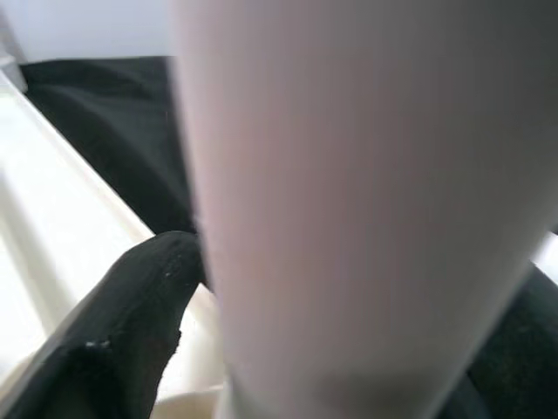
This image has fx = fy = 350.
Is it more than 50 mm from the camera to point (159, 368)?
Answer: Yes
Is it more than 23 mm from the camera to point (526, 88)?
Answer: Yes
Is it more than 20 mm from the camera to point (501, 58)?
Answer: Yes
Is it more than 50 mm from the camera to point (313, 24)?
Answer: No
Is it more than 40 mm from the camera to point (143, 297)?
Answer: Yes
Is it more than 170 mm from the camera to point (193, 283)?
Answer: No
